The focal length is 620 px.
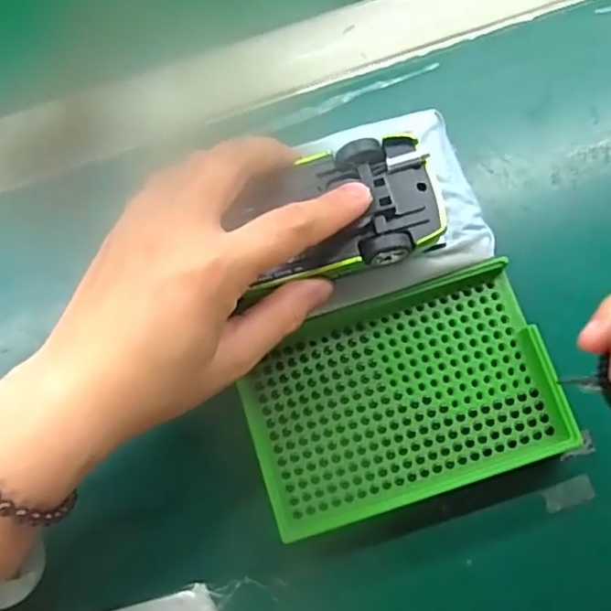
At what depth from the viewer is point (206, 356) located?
0.228 m

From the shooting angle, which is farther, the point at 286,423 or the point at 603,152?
the point at 603,152

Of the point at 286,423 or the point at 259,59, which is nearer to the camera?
the point at 286,423

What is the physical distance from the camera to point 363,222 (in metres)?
0.261

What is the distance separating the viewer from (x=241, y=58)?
0.334 m

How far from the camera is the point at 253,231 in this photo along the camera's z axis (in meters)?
0.227

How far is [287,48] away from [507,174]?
0.450 feet

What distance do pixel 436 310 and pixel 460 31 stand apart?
0.537 ft

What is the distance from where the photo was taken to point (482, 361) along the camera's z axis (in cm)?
29.1

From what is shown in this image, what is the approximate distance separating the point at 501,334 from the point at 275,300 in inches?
4.46

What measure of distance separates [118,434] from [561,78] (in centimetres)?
28.8

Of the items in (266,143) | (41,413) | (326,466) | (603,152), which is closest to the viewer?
(41,413)

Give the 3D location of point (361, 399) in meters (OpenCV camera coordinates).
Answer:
(0.026, 0.044, 0.287)

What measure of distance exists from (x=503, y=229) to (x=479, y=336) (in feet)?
0.205

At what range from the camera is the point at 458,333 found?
0.294 m

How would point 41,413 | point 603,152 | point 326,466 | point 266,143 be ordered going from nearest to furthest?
1. point 41,413
2. point 266,143
3. point 326,466
4. point 603,152

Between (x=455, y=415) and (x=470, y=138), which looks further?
(x=470, y=138)

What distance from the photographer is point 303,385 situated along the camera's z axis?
11.44 inches

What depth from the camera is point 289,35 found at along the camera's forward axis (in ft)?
1.114

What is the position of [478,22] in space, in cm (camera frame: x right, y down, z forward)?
(9.7, -15.8, 34.4)

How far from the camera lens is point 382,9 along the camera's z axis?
34.4 cm

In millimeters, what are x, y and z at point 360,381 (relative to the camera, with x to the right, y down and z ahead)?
(26, 36, 289)

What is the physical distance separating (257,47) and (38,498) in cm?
24.9
